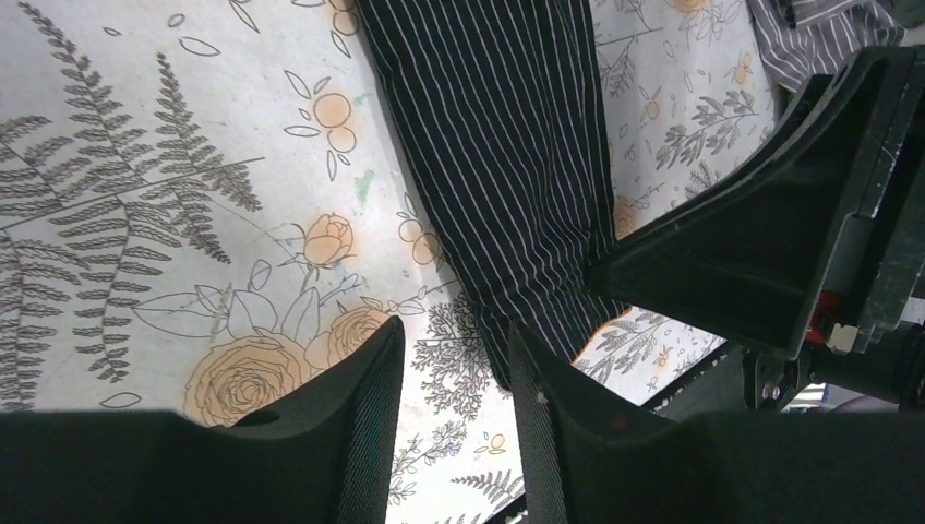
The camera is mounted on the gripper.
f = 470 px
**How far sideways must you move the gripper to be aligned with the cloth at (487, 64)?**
1.1 centimeters right

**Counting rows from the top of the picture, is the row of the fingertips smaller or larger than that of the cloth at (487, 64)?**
larger

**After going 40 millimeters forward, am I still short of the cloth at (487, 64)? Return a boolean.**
true

